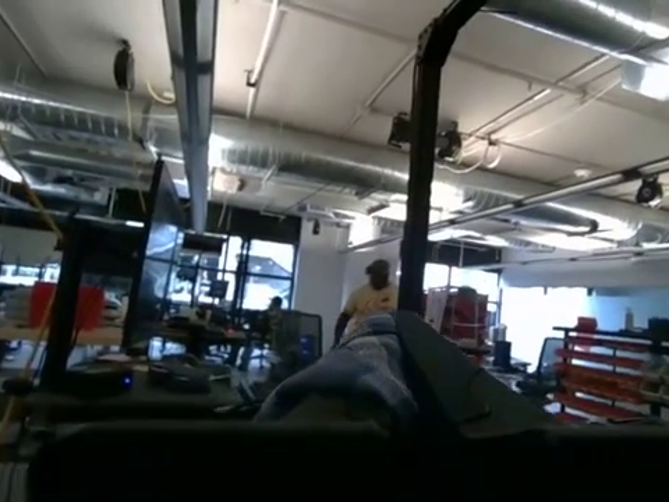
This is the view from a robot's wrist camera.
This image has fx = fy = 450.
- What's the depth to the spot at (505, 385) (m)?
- Roughly 0.066 m.
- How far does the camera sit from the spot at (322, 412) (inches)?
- The spot at (322, 412) sits about 2.4 in away.
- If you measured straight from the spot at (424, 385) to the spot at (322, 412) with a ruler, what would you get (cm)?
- Straight line: 2.2 cm.
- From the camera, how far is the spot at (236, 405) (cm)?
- Around 111.8 cm.
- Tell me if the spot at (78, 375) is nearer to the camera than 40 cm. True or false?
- false
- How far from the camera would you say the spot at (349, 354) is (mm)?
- It's about 80 mm away.
